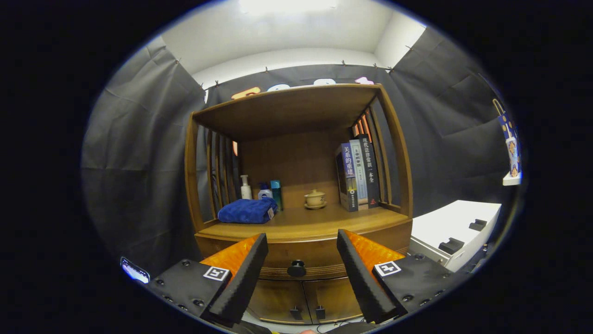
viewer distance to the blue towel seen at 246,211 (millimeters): 427
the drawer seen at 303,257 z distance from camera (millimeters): 281
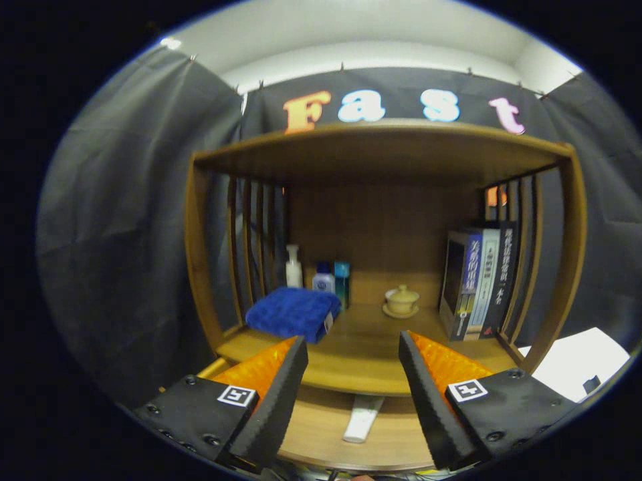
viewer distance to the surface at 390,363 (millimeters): 301
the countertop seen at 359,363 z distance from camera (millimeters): 311
